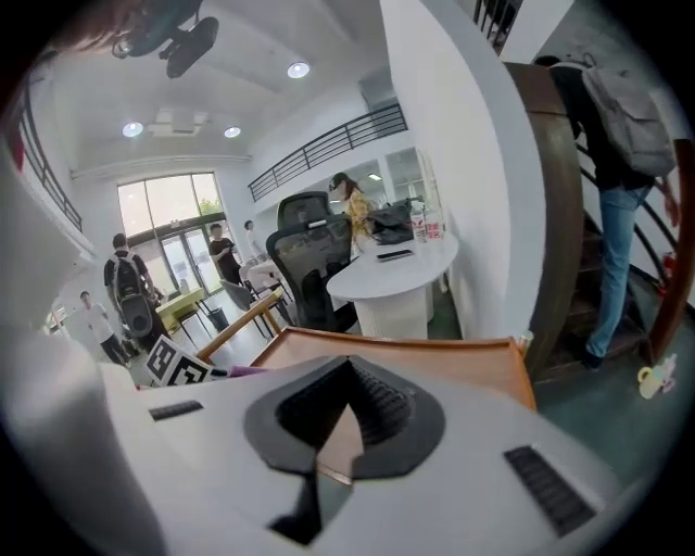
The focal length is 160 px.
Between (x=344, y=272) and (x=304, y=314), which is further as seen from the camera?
(x=304, y=314)

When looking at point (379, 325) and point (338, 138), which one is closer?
point (379, 325)

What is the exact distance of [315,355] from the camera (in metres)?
0.394

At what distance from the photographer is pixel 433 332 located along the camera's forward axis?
1.123 m

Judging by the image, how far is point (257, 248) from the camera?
3.352 m

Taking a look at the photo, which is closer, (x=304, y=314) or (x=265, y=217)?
(x=304, y=314)

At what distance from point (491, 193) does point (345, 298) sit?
502 millimetres

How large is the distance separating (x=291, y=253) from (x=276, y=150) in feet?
18.280

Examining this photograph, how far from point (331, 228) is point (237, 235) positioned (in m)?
5.350

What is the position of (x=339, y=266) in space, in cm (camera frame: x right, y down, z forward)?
(-5.4, -5.3, 97.1)

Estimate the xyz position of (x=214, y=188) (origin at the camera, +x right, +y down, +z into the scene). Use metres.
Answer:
(-4.396, -2.861, 4.110)

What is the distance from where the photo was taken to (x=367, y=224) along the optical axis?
99.5cm

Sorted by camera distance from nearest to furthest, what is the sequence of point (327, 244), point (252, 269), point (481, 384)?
point (481, 384), point (327, 244), point (252, 269)

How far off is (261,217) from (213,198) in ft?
5.948

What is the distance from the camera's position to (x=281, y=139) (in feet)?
13.108

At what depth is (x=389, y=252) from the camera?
800 mm

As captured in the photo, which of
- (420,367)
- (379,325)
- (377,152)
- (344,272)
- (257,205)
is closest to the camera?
(420,367)

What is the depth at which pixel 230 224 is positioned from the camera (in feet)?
14.760

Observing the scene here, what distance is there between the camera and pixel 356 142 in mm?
3496

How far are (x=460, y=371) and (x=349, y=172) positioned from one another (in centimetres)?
470.2

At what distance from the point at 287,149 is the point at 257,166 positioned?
1409 millimetres

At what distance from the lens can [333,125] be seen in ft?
11.239

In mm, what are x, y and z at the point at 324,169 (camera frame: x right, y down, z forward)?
(-659, -2874, 3987)
